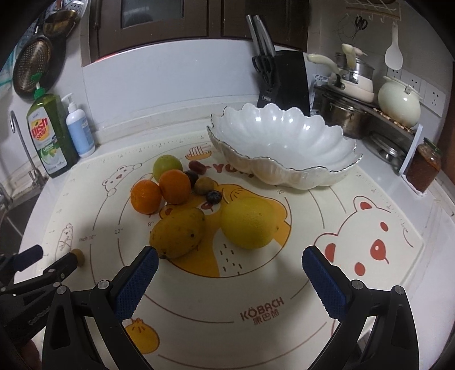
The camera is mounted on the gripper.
**Question:** In camera depth, does carrying the yellow lemon located at column 248, row 220 to the scalloped white ceramic bowl located at column 288, row 148 take it farther from the lens or closer to the lens?
**Answer:** Farther

**Question:** Is the yellow lemon located at column 248, row 220 skinnier than 9 cm?
**Answer:** Yes

**Question:** which way does the yellow lemon located at column 248, row 220 move in the image to get to the scalloped white ceramic bowl located at column 288, row 148, up or down?
**Answer:** Up

